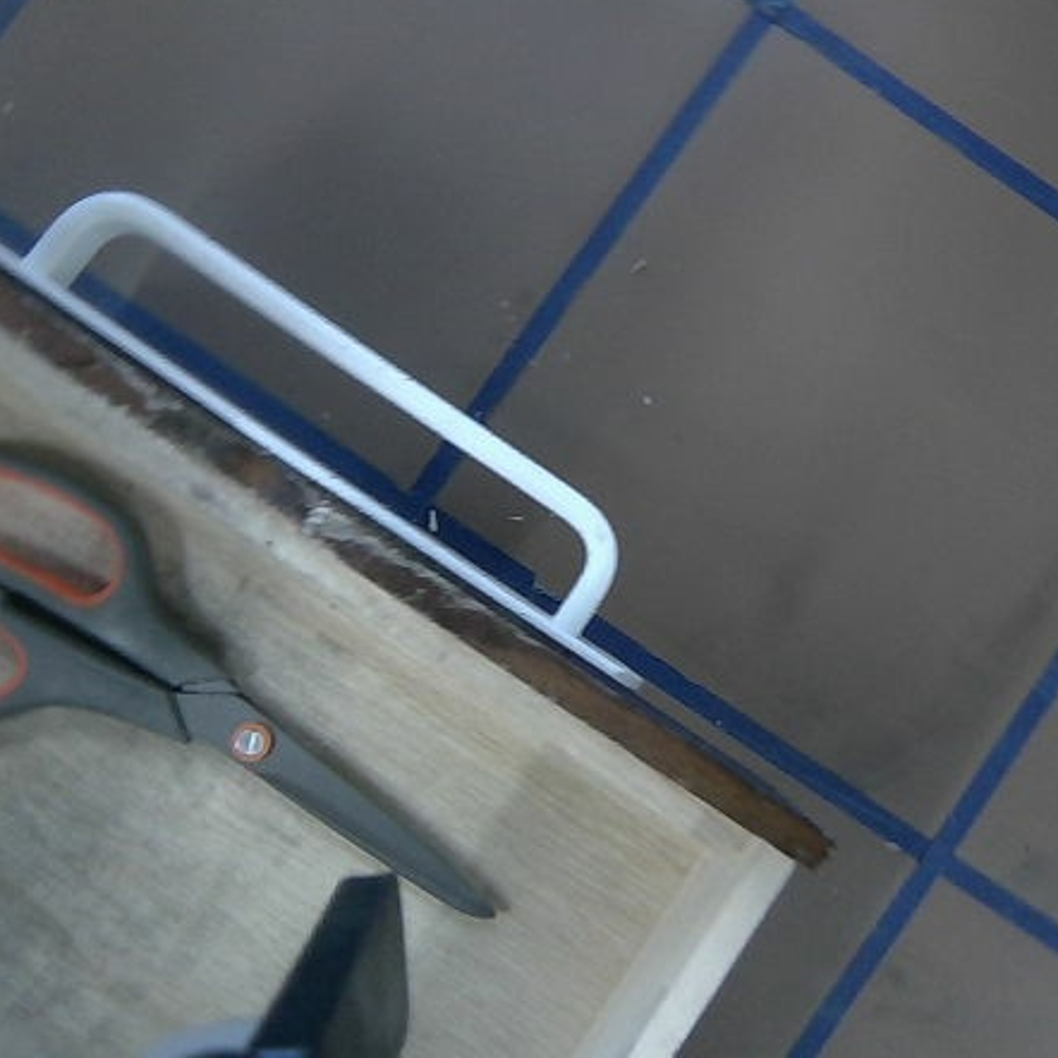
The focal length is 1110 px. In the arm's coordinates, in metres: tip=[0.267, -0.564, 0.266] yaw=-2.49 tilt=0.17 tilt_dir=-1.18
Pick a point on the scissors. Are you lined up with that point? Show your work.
Scissors: at (58, 621)
Going straight down, the gripper lands at: (691, 772)
Error right in the picture ≈ -0.167 m
Error up in the picture ≈ 0.034 m
Picture right, in the arm's axes = (cos(yaw), sin(yaw)) = (cos(-2.49), sin(-2.49)) = (-0.795, -0.606)
Picture up, in the arm's axes = (-sin(yaw), cos(yaw)) = (0.606, -0.795)
Move = error right * picture right + error up * picture up = -0.167 * (-0.795, -0.606) + 0.034 * (0.606, -0.795) = (0.153, 0.074) m
Goal = tip + move = (0.267, -0.564) + (0.153, 0.074) = (0.420, -0.490) m
Distance to move = sqrt(0.153^2 + 0.074^2) = 0.170 m
Lined up (within 0.02 m)? 0.170 >= 0.02, so no
